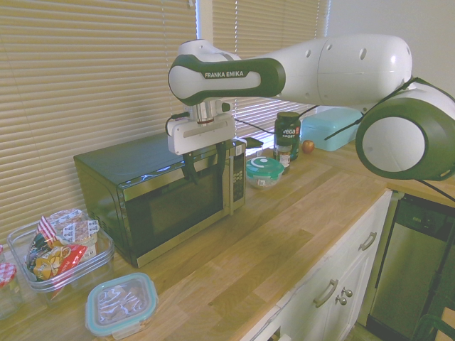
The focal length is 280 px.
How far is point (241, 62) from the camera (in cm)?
47.5
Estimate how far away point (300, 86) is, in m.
0.456
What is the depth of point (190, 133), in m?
0.708
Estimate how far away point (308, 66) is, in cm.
43.8
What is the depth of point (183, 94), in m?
0.559
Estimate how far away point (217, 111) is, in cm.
71.5
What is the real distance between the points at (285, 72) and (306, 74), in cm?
3.2
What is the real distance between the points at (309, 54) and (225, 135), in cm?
37.4
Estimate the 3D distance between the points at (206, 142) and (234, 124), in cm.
9.9
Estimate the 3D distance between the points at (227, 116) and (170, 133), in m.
0.165
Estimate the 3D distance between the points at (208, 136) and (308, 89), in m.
0.341
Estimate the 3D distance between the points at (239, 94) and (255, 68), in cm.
5.4
